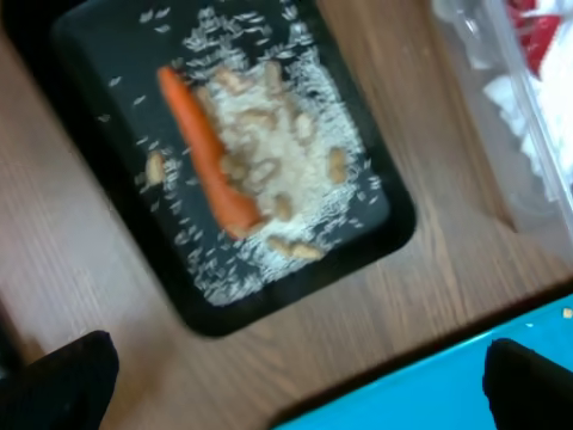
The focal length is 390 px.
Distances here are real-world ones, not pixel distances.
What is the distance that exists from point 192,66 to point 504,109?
0.231 meters

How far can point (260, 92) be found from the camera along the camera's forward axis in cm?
28.8

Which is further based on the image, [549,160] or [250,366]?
[250,366]

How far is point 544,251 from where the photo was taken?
307 mm

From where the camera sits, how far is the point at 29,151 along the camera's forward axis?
31.0cm

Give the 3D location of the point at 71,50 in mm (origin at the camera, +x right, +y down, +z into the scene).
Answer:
(-161, -123, 295)

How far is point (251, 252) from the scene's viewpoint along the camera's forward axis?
315 millimetres

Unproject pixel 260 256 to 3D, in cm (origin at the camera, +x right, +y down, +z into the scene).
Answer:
(-2.0, 3.3, 31.5)

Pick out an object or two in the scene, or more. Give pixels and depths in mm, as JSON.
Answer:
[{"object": "pale rice scraps", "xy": [276, 155], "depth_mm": 294}, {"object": "red wrapper", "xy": [534, 29], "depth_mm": 232}, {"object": "black tray", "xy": [389, 227], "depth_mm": 306}, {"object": "carrot", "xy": [205, 155], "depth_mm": 290}]

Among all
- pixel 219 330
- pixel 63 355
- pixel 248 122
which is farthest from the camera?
pixel 219 330

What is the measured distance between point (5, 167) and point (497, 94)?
1.243 ft

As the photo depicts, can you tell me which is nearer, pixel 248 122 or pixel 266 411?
pixel 248 122

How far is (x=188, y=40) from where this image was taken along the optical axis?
0.288m

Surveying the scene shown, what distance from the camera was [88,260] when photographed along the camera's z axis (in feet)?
1.061

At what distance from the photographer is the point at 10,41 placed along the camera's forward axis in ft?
0.924

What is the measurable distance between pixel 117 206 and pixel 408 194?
0.224 m

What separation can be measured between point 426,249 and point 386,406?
0.473 feet

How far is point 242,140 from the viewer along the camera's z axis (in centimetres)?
29.3
